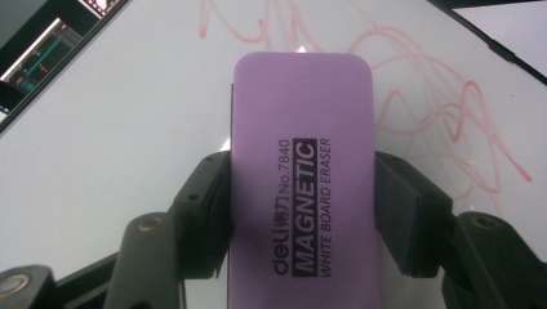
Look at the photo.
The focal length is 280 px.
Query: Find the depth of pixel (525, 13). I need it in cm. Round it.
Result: 30 cm
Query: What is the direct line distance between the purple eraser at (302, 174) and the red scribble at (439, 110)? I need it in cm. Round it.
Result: 8 cm
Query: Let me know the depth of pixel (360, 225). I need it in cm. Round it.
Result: 9 cm
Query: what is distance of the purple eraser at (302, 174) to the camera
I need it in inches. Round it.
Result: 4 in
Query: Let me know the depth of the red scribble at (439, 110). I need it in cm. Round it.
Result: 13 cm
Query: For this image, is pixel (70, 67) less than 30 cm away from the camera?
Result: yes
